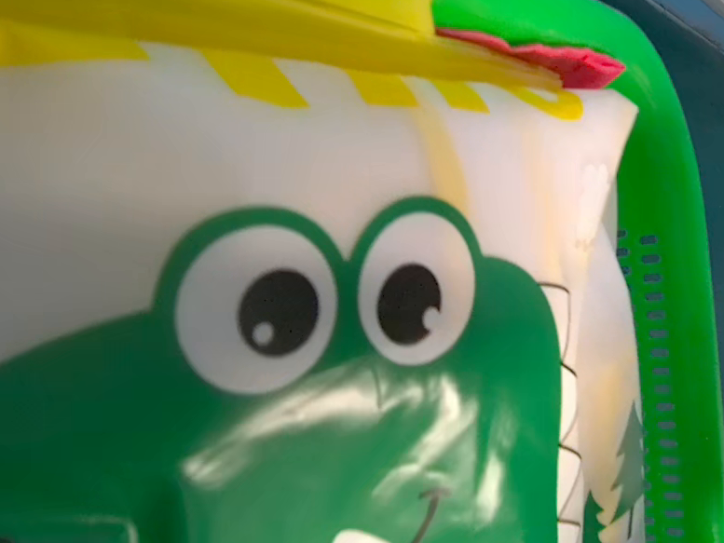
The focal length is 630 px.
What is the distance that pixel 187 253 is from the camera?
0.101 metres

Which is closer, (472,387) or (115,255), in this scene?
(115,255)

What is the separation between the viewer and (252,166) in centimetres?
10.5

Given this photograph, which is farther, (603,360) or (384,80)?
(603,360)

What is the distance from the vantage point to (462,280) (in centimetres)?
12.7

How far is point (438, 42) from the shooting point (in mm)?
140

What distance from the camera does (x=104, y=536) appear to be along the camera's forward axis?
3.63 inches

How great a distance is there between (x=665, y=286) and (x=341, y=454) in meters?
0.165

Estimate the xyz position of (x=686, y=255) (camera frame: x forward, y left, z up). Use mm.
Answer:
(221, -125, 5)

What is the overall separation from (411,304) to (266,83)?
0.044 metres

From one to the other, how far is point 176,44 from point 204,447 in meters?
0.059

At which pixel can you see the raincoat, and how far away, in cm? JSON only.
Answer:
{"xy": [303, 430], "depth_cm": 11.0}

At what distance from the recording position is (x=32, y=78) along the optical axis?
9.5cm

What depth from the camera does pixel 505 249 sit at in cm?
13.5

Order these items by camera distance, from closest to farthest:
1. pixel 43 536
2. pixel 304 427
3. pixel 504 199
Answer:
pixel 43 536 < pixel 304 427 < pixel 504 199

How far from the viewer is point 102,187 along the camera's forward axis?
3.79 inches

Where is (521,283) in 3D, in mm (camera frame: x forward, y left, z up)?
(138, -37, -3)
